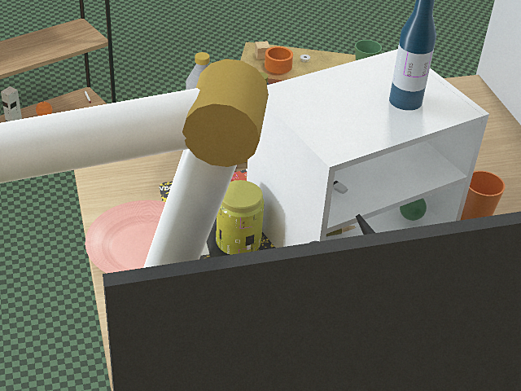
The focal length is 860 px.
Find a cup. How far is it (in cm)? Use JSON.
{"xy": [487, 197], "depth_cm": 164.7}
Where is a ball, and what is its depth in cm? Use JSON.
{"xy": [413, 209], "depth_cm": 169.0}
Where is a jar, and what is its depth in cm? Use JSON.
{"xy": [240, 218], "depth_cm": 157.0}
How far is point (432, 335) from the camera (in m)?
1.15
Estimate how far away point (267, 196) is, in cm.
162.8
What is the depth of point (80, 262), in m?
2.75
